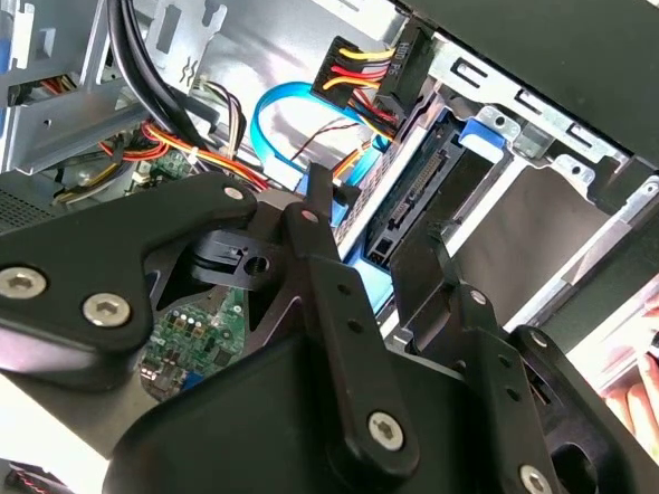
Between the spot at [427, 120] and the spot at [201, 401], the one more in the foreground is the spot at [201, 401].
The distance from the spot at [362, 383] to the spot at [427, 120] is 14 cm.
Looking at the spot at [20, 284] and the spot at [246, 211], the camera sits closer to the spot at [20, 284].
